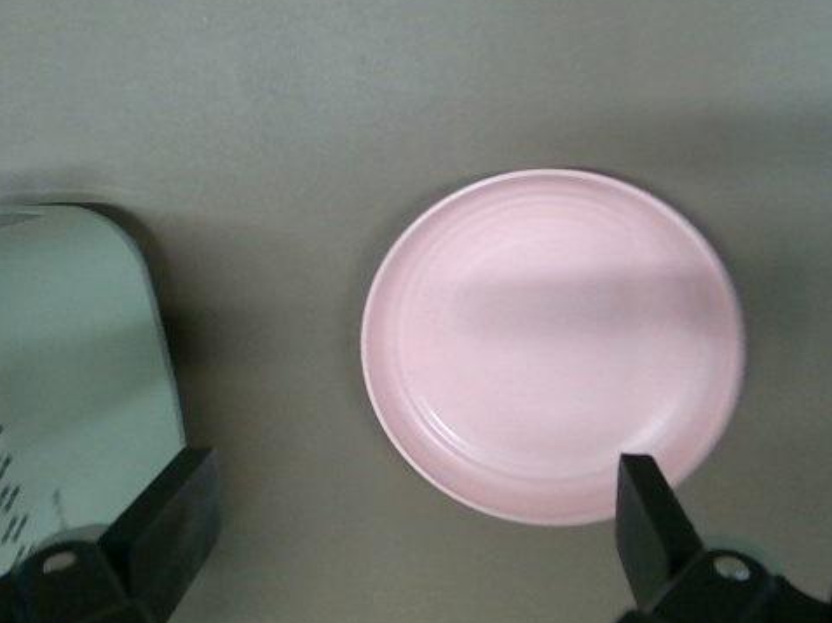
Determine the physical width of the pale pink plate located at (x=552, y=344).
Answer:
approximately 20.5 centimeters
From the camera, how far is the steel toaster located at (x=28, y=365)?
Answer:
approximately 28.1 centimeters
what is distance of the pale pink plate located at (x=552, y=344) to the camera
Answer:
approximately 37.8 centimeters
